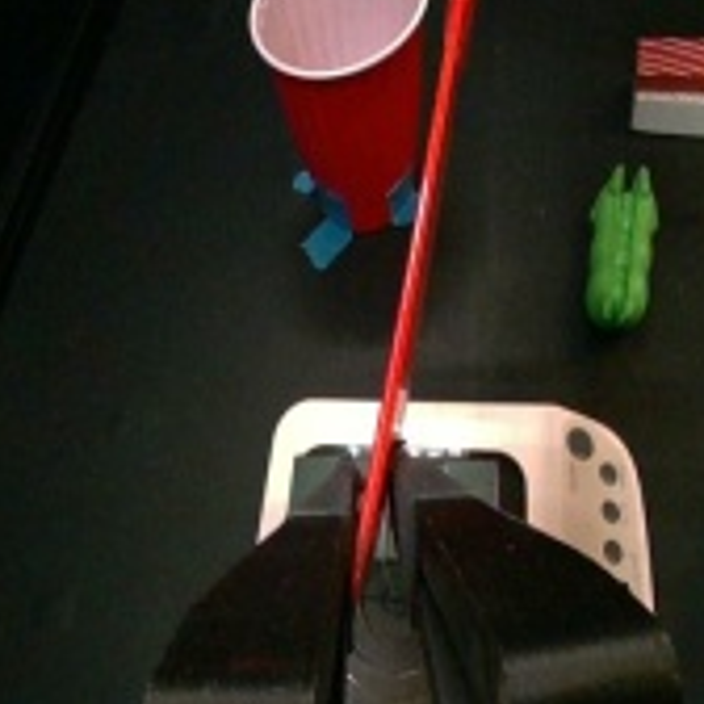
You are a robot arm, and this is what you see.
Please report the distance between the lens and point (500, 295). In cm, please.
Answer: About 38.6 cm
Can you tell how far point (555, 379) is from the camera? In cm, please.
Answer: About 35.5 cm
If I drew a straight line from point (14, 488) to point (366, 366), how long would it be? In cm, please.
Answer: About 22.2 cm
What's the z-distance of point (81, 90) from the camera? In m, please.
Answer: About 0.555 m
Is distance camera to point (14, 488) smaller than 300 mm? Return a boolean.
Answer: False
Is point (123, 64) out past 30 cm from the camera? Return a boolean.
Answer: True
